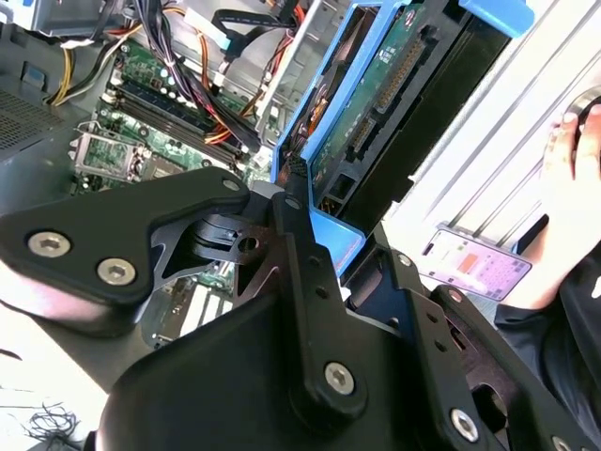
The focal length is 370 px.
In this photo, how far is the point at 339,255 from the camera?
13.5cm

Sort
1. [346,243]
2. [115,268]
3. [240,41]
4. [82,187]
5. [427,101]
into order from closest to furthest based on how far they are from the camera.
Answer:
[115,268]
[427,101]
[346,243]
[240,41]
[82,187]

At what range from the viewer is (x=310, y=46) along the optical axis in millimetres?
372

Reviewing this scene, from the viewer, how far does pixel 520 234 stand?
0.499 metres

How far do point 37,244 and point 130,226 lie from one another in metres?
0.017

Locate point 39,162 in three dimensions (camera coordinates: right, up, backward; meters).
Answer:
(-0.240, 0.057, -0.342)

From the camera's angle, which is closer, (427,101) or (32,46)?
(427,101)

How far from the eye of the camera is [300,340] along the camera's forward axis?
6.7 cm

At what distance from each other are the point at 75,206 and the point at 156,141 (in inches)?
14.46

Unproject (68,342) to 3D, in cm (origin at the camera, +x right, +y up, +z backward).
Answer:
(-3.8, -2.0, -6.1)

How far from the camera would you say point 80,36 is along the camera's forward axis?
0.287 metres

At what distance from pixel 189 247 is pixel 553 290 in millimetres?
613

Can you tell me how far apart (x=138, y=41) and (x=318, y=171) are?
32.3 cm

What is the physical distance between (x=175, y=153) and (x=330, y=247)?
0.336 metres

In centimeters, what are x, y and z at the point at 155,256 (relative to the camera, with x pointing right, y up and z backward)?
(-3.5, -0.8, -9.1)

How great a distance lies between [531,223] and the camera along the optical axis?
491 millimetres

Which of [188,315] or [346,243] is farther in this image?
[188,315]

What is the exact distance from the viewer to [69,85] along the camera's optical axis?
1.259 ft

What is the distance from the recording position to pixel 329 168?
139 millimetres

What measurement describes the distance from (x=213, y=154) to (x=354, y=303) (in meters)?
0.325

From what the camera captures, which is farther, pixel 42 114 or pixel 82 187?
pixel 82 187

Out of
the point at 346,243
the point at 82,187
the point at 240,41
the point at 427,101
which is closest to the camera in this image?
the point at 427,101

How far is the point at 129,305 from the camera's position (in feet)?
0.206
